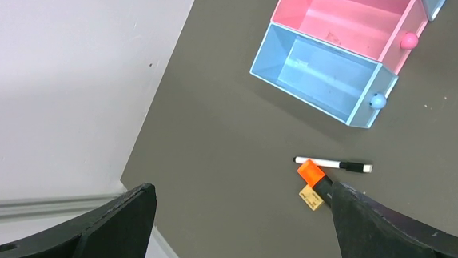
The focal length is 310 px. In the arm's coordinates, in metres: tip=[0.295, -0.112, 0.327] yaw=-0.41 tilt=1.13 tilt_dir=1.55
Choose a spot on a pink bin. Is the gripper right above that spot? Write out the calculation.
Pink bin: pixel (376, 22)
Where the gripper would land: (399, 189)
Error right in the picture ≈ -0.010 m
Error up in the picture ≈ 0.217 m
Picture right, in the arm's axes = (cos(yaw), sin(yaw)) = (cos(-0.41), sin(-0.41)) = (0.917, -0.399)
Picture up, in the arm's axes = (-sin(yaw), cos(yaw)) = (0.399, 0.917)
Move = error right × picture right + error up × picture up = -0.010 × (0.917, -0.399) + 0.217 × (0.399, 0.917) = (0.077, 0.203) m
Target = tip + move = (0.295, -0.112) + (0.077, 0.203) = (0.372, 0.091) m
Length of the move = √(0.077² + 0.203²) = 0.217 m
Lined up (within 0.02 m)? 0.217 ≥ 0.02, so no
